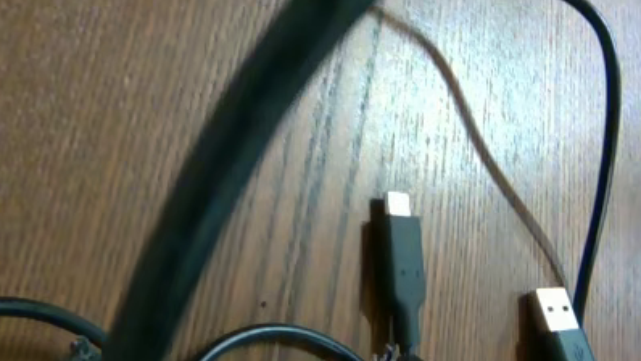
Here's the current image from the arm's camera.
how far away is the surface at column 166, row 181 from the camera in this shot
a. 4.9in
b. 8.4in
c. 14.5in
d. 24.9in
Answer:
a
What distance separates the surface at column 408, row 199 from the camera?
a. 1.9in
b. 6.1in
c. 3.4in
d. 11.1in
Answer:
b
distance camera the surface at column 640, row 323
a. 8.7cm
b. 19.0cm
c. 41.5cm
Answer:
b
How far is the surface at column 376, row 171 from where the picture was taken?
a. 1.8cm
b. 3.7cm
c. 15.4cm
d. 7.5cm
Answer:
c
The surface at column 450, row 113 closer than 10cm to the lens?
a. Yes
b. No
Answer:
b
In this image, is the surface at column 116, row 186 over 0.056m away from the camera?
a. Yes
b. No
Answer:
a
